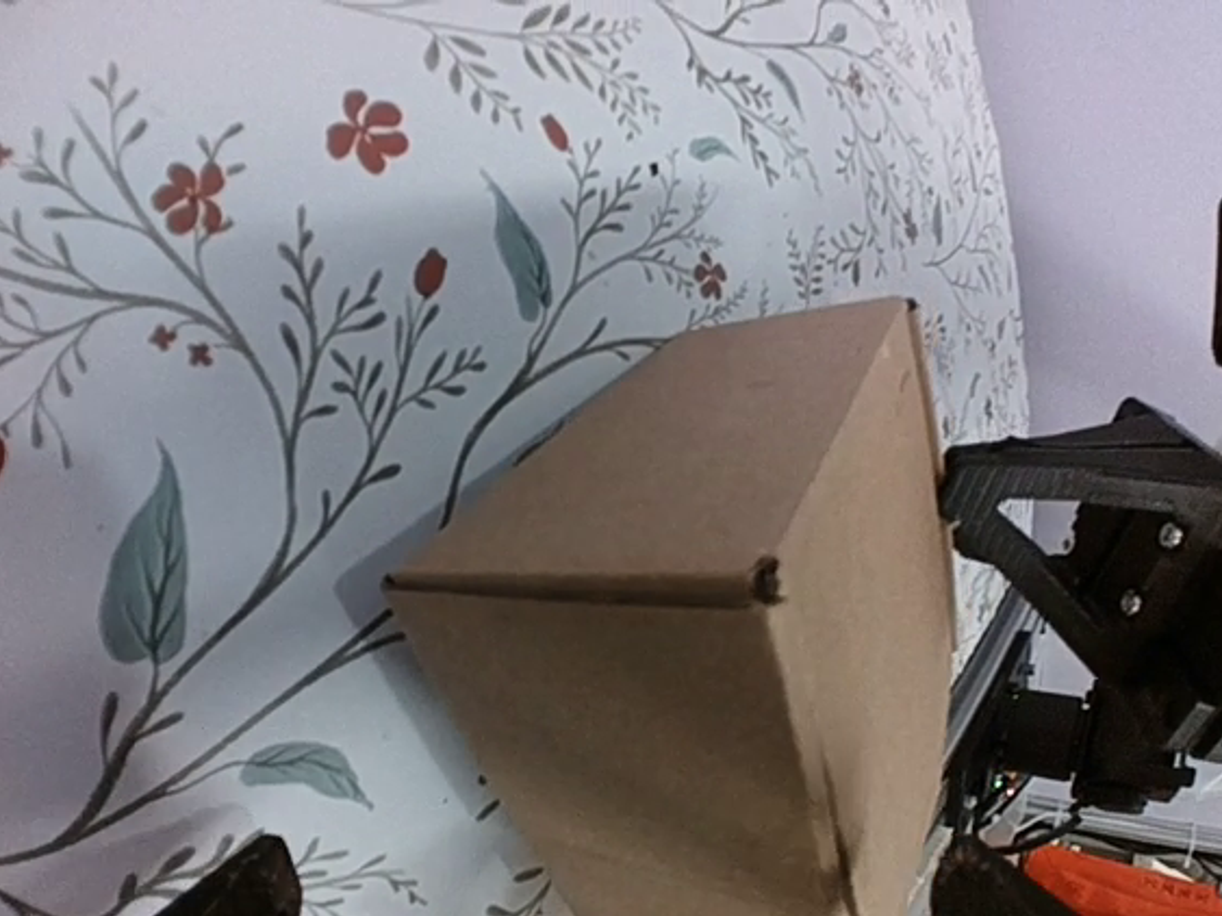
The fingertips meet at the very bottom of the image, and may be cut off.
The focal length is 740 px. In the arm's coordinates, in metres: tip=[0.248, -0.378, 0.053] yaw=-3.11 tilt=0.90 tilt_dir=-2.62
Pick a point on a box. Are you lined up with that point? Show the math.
Box: at (680, 630)
Where the gripper would land if it went straight down: (399, 778)
Gap right in the image ~ -0.004 m
Gap up in the image ~ 0.040 m
Image right, in the arm's axes = (cos(yaw), sin(yaw)) = (cos(-3.11), sin(-3.11)) = (-1.000, -0.032)
Image up, in the arm's axes = (-sin(yaw), cos(yaw)) = (0.032, -1.000)
Move = gap right * image right + gap up * image up = -0.004 * (-1.000, -0.032) + 0.040 * (0.032, -1.000) = (0.005, -0.040) m
Goal = tip + move = (0.248, -0.378) + (0.005, -0.040) = (0.253, -0.418) m
Distance to move = sqrt(0.005**2 + (-0.040)**2) = 0.040 m
Lined up (within 0.02 m)? 0.040 >= 0.02, so no
